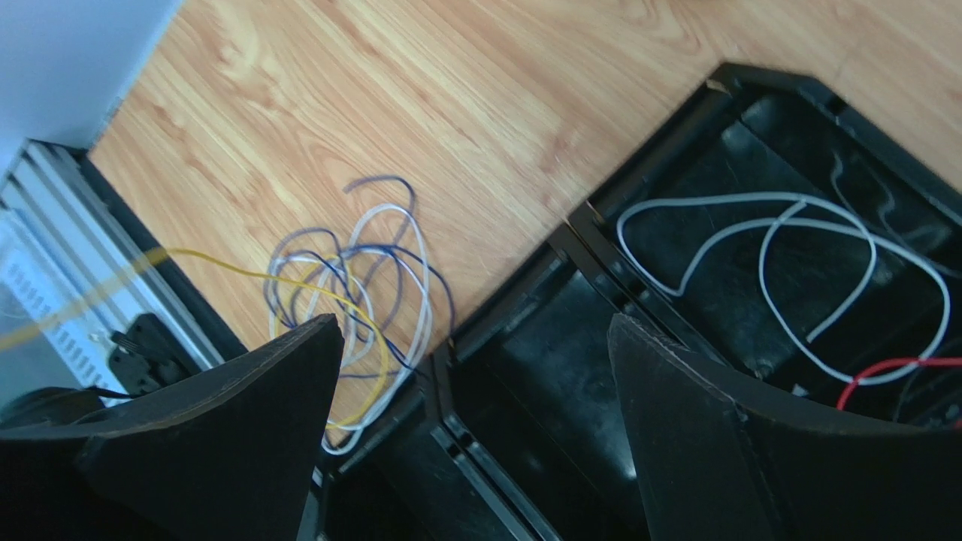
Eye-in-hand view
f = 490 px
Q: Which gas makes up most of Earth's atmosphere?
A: Nitrogen
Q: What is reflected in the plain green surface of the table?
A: The table surface isn't plain green; it is light brown with a wood-grain pattern.
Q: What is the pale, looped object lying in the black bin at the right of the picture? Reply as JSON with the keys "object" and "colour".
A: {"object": "wire", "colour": "white"}
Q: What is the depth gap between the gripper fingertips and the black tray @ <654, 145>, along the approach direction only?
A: 14.3 cm
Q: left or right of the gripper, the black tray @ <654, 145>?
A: right
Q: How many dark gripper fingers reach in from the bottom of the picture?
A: Two
